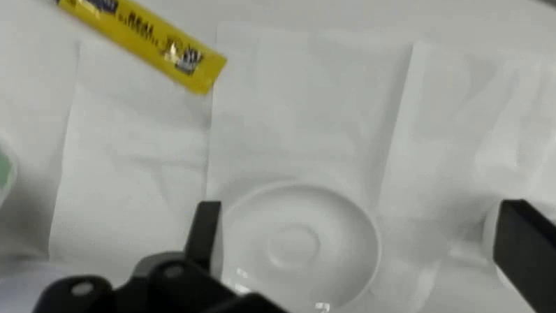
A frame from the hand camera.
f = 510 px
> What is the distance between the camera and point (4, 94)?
Roughly 12.8 inches.
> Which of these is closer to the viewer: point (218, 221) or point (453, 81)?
The closer one is point (218, 221).
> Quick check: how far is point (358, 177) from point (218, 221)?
Straight line: 9.0 inches.
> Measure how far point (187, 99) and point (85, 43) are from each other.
About 2.8 inches, straight-line.
